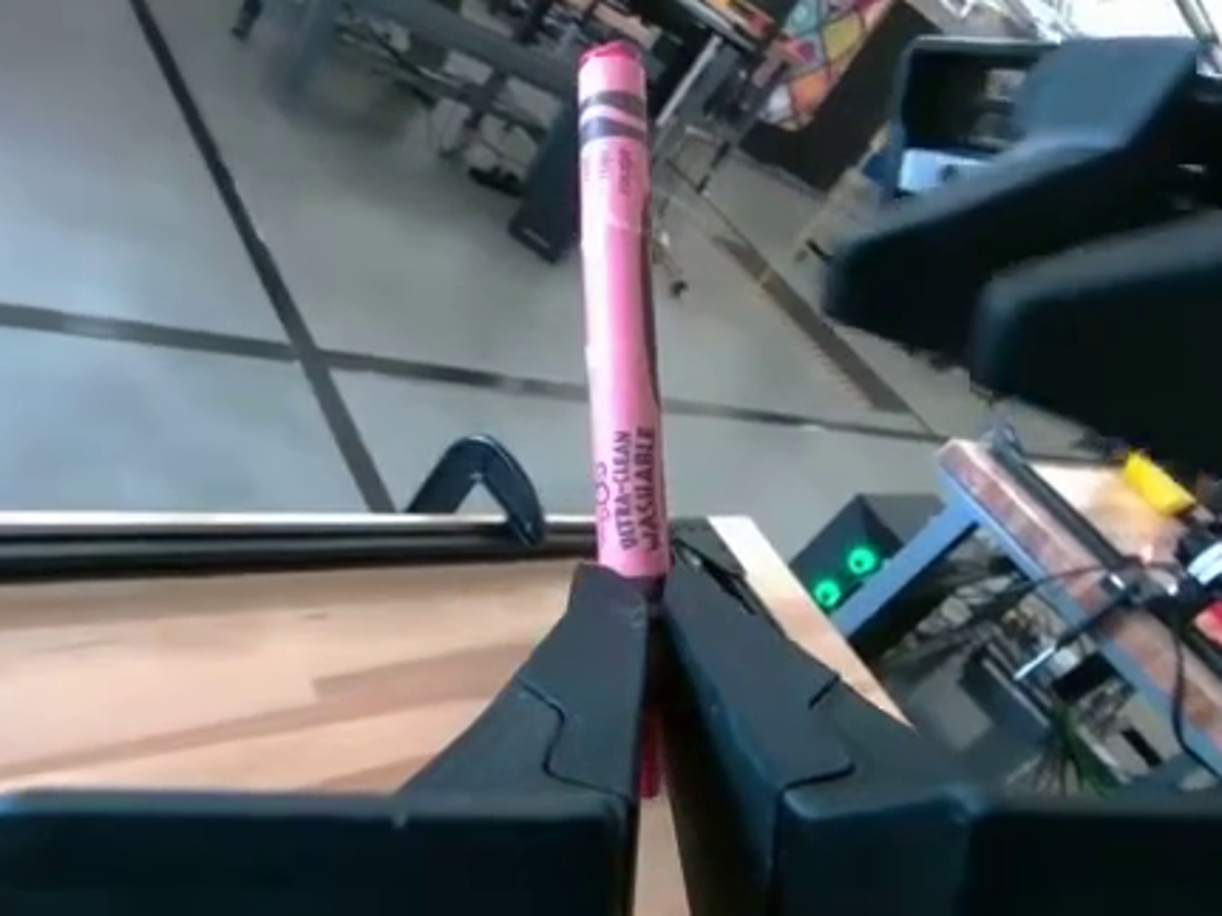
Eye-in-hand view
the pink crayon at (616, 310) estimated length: 0.057m.
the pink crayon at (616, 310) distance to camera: 0.097m.
